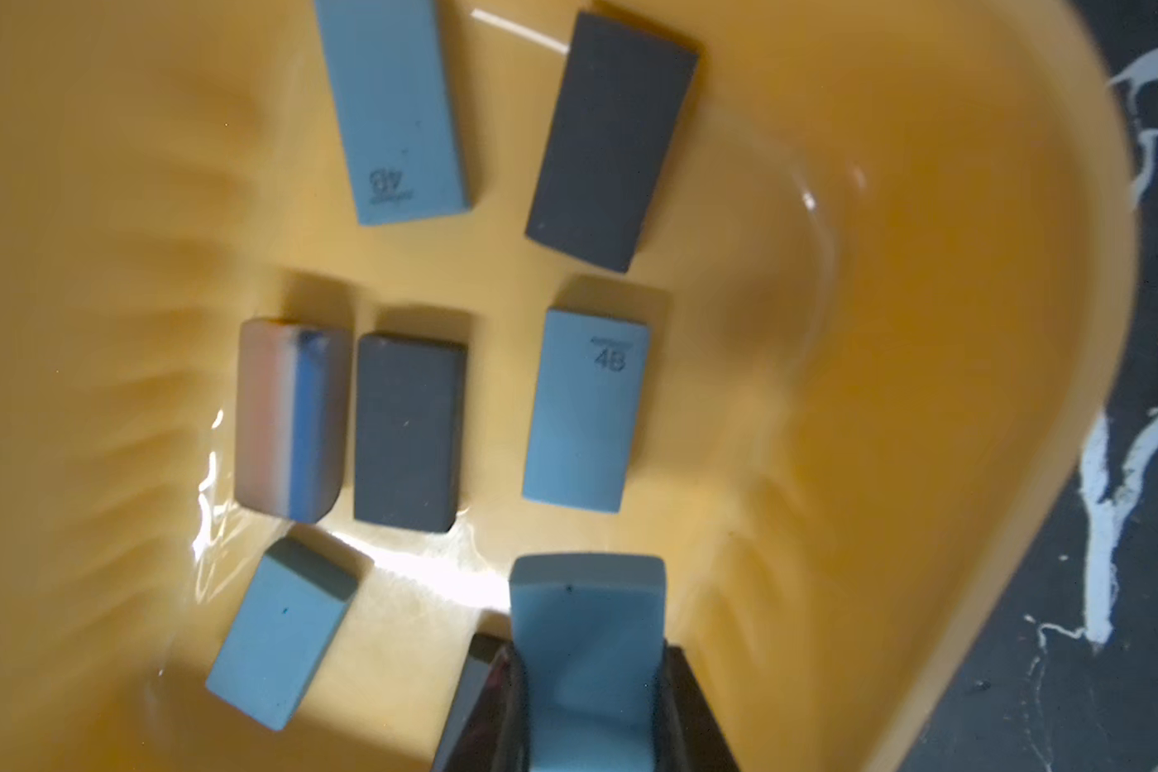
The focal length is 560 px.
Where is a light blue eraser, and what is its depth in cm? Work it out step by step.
Pixel: (595, 350)
Edges: (570, 506), (599, 317)
Apparent size = √((599 - 570)² + (506 - 317)²) = 191 px
True size ≈ 4.4 cm
Depth = focal length × true size / apparent size = 560 × 4.4 / 191 = 12.9 cm
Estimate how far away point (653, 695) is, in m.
0.080
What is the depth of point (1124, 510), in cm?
14.7
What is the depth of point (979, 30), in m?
0.070
